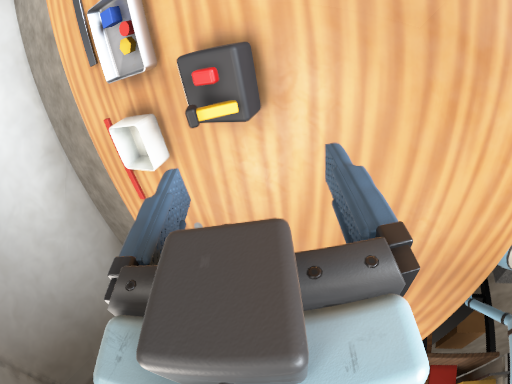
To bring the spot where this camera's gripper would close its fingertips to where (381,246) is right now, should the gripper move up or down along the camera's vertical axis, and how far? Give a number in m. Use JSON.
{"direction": "down", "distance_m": 0.029}

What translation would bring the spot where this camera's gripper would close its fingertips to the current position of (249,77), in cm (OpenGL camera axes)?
(-0.7, 14.4, -14.8)

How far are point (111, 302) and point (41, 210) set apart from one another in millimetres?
3959

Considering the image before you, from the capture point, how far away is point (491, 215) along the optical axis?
0.948 ft

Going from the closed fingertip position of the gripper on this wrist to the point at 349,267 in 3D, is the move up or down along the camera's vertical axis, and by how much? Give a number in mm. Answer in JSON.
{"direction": "down", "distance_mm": 34}

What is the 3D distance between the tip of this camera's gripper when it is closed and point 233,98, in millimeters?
189

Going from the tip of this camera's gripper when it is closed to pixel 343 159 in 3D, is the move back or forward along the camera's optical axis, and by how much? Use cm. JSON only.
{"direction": "back", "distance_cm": 3.1}

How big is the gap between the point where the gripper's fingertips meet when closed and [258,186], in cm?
31.0

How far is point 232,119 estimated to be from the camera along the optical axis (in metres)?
0.329

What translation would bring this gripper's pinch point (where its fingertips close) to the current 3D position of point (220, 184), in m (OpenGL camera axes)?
(-0.073, 0.003, -0.348)

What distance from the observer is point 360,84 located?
0.280 metres

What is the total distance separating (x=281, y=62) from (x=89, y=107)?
53.4 cm

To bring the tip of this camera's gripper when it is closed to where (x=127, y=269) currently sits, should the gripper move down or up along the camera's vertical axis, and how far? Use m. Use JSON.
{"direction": "down", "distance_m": 0.041}

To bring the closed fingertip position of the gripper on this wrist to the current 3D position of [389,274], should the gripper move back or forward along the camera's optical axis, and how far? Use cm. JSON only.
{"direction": "back", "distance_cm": 9.8}

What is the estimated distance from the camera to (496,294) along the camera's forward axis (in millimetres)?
1422

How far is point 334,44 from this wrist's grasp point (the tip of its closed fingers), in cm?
22.8

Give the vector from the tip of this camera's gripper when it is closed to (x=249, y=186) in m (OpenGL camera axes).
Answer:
(-0.011, -0.001, -0.319)

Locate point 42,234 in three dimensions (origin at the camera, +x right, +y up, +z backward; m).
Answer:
(-3.158, -0.629, -2.573)

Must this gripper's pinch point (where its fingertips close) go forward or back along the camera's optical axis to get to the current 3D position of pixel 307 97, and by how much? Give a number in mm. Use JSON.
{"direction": "forward", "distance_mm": 164}

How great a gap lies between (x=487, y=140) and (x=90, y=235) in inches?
179.19
